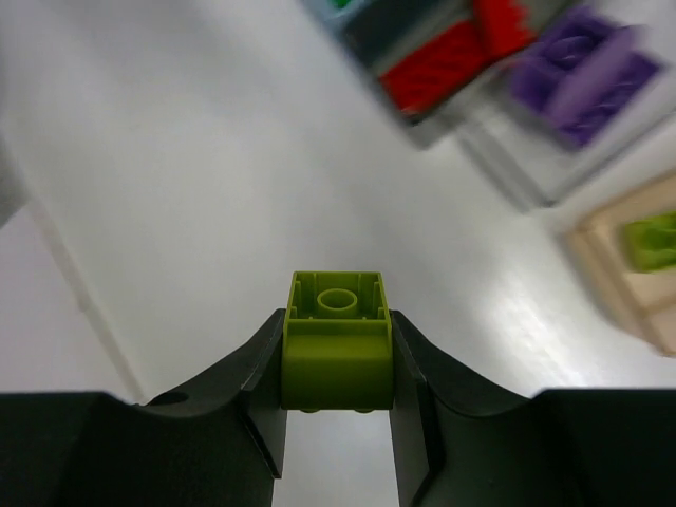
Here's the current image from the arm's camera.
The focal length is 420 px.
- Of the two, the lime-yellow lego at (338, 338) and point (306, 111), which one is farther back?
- Point (306, 111).
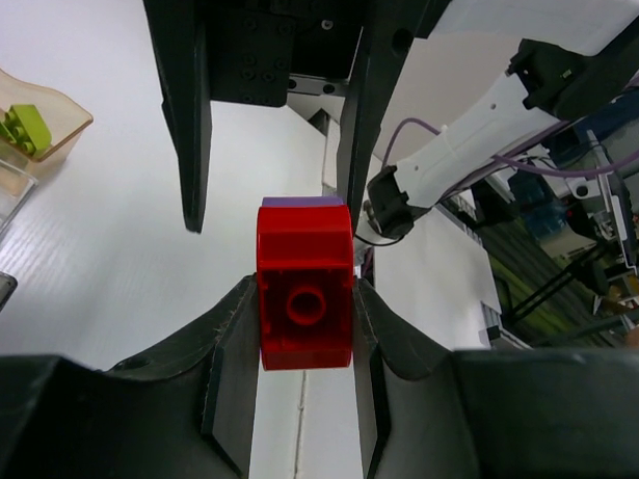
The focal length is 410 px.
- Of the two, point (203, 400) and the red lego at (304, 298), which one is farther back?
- The red lego at (304, 298).
